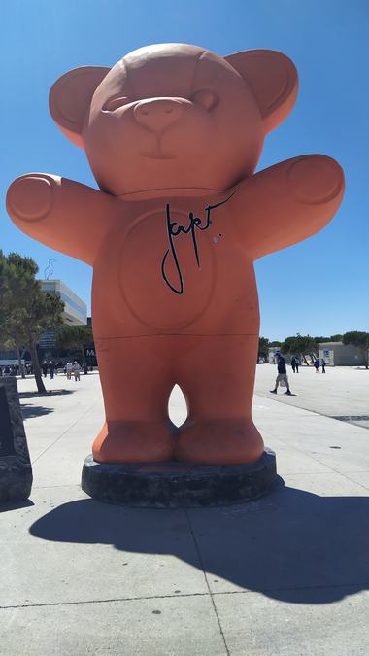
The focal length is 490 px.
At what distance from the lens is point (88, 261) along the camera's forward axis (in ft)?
13.6

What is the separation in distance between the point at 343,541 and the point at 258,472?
0.85m

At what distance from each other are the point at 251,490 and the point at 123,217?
7.40ft

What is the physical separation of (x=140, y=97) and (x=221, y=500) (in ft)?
9.82

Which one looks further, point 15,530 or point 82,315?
point 82,315

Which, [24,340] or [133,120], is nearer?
[133,120]

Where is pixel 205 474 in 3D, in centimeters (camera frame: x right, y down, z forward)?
(14, 100, 336)

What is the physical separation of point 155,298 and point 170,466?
123 cm

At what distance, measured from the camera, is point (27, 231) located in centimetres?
394

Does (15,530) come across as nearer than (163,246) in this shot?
Yes

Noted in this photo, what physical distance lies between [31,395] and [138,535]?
1422cm

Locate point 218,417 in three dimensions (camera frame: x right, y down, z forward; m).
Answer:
(0.26, 0.69, 3.79)

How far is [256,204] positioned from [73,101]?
1930 mm

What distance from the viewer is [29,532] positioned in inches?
120

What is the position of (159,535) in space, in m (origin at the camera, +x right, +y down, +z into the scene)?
(-0.15, 1.22, 2.89)

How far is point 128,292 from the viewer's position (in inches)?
146

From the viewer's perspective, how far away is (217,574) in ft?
7.88

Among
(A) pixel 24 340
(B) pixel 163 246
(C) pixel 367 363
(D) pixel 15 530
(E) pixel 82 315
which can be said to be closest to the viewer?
(D) pixel 15 530

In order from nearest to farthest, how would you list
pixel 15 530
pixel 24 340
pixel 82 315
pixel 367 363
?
pixel 15 530 < pixel 24 340 < pixel 367 363 < pixel 82 315

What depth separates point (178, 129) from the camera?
357 cm

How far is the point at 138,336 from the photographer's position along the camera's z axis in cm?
379

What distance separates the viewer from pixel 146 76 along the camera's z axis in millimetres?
3732

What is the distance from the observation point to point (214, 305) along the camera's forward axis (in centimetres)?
370
